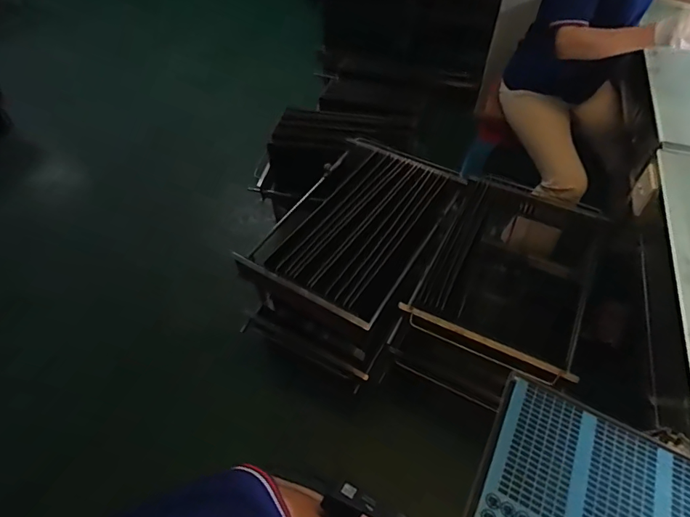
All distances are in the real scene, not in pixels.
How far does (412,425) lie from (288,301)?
509mm

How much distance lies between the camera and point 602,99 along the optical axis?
1.632 meters

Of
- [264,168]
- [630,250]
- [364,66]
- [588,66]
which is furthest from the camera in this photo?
[364,66]

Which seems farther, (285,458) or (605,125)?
(605,125)

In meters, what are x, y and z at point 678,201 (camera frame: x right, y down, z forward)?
(0.693, -0.119, 0.961)

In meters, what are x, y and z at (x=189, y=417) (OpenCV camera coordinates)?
(-0.469, 0.480, 1.389)

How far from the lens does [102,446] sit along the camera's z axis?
1286 mm

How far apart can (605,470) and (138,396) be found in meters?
1.199

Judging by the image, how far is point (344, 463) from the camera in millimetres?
1362

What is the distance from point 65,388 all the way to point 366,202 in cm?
97.1

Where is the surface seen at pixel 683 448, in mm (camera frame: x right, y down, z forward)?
(484, 272, 661)

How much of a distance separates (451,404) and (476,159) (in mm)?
985

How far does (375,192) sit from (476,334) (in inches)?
20.07

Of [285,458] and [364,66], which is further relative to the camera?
[364,66]

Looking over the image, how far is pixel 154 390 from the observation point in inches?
53.44

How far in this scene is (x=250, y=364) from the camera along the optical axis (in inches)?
57.20

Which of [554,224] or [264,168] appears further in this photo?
[264,168]

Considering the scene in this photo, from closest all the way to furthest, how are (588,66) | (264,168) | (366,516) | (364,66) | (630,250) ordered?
1. (366,516)
2. (630,250)
3. (588,66)
4. (264,168)
5. (364,66)

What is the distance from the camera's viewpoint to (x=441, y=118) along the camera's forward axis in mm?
2598

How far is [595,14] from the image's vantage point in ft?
4.205

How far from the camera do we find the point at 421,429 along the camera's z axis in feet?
4.355

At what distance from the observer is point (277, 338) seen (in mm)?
1423

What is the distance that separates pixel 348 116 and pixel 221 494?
6.123 ft
